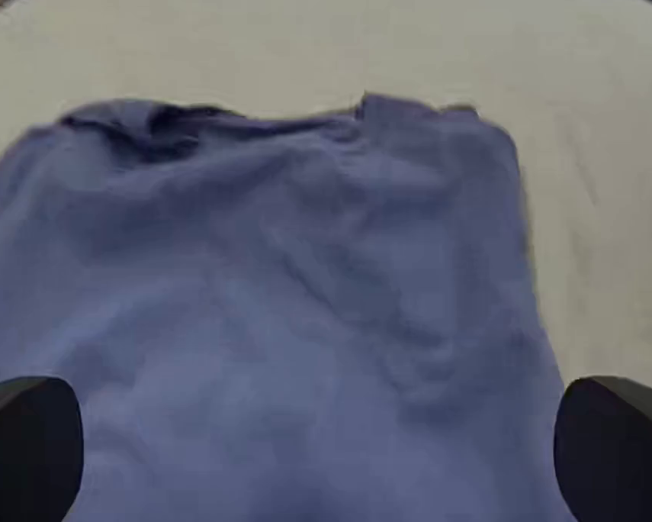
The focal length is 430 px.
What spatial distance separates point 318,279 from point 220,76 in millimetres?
257

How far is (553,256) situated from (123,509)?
0.993 feet

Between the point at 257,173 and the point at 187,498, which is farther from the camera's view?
the point at 257,173

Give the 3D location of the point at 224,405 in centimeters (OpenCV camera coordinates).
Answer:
(-5.1, 7.7, 21.7)

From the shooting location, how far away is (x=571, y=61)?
0.457 metres

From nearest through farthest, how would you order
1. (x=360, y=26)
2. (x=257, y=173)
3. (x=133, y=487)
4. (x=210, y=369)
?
(x=133, y=487)
(x=210, y=369)
(x=257, y=173)
(x=360, y=26)

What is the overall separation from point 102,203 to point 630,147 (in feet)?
1.568

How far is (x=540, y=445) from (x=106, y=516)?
220 millimetres

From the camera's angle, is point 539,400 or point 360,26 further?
point 360,26

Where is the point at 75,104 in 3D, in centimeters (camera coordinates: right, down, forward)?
(-25.4, -14.6, 36.8)

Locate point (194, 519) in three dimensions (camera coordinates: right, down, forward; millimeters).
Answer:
(-61, 127, 183)

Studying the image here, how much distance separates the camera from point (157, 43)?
1.438 ft

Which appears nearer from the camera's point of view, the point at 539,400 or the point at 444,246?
the point at 539,400

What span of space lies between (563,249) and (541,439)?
0.464 feet

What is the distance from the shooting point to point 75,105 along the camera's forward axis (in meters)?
0.366

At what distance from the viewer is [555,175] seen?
0.330m

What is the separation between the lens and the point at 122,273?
25.8 cm

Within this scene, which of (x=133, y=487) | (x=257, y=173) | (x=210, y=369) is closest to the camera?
(x=133, y=487)

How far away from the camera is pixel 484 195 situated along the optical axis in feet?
0.928

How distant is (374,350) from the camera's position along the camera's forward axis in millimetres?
238

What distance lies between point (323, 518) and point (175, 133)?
289mm

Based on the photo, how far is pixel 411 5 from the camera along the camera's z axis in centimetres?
52.3

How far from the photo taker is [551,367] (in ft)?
0.737
